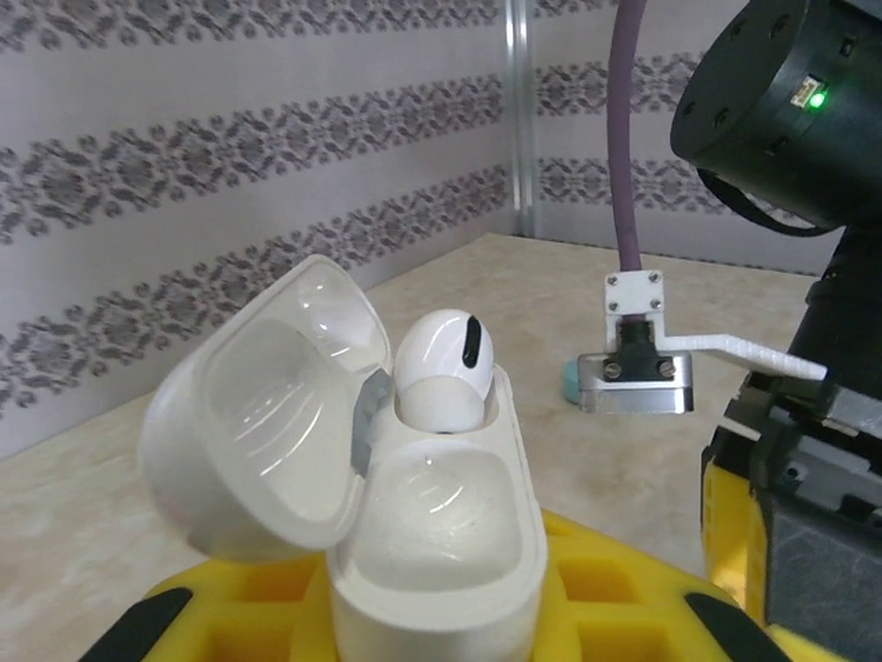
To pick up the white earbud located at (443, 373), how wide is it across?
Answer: The white earbud located at (443, 373) measures 1.5 centimetres across.
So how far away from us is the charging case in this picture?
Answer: Measured from the camera, the charging case is 6.3 centimetres away.
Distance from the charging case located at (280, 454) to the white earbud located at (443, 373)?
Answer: In the real scene, the white earbud located at (443, 373) and the charging case located at (280, 454) are separated by 2.8 centimetres, point to point.
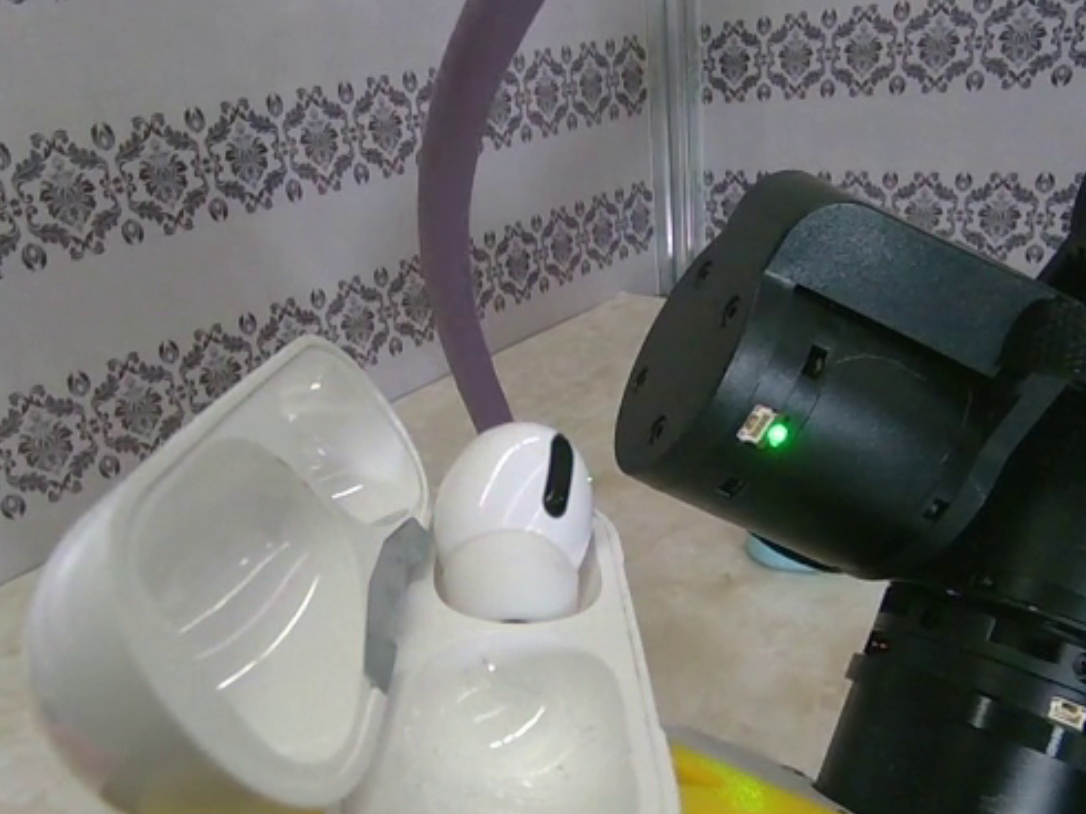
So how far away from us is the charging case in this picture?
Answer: Measured from the camera, the charging case is 5.8 centimetres away.
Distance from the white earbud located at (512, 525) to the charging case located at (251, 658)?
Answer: In the real scene, the charging case located at (251, 658) and the white earbud located at (512, 525) are separated by 2.7 centimetres, point to point.
